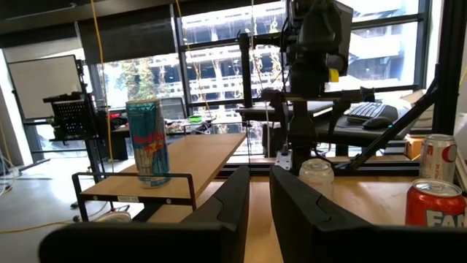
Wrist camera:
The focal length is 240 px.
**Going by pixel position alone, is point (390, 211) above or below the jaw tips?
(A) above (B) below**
B

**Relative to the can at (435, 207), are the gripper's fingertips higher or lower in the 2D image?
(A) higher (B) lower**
A

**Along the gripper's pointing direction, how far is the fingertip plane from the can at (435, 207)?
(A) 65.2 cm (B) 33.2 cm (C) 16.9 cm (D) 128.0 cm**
C

